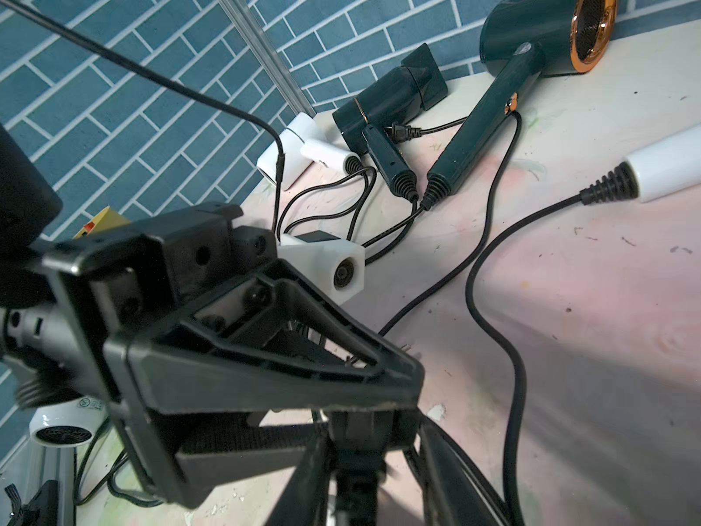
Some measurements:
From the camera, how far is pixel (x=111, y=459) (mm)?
~368 millimeters
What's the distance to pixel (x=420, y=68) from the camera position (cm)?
~38.3 centimeters
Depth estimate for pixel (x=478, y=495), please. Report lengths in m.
~0.059 meters
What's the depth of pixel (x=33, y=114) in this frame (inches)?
~18.8 inches
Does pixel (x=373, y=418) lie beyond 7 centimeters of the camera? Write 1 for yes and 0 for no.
1
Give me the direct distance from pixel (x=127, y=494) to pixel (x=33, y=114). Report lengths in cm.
~52.4 centimeters
